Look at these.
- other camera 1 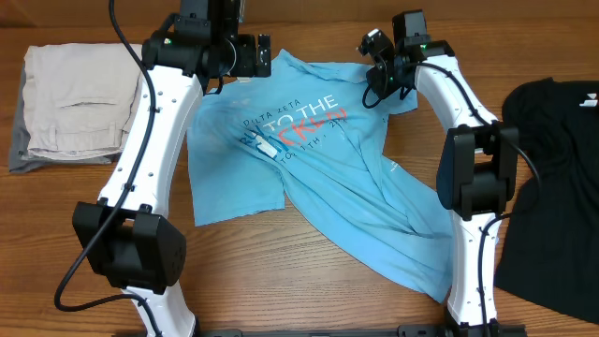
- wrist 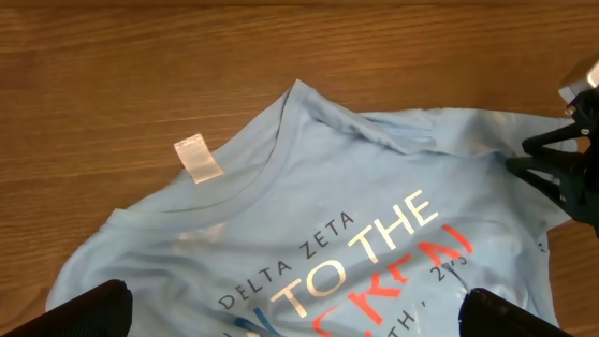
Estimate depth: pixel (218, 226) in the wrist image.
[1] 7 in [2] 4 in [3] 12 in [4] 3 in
[3] 12 in
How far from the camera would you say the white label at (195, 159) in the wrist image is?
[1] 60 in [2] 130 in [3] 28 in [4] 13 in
[4] 13 in
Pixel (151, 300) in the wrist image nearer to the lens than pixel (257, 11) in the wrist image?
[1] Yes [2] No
[1] Yes
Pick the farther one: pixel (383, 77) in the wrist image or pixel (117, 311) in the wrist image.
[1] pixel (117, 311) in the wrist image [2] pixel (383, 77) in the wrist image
[2] pixel (383, 77) in the wrist image
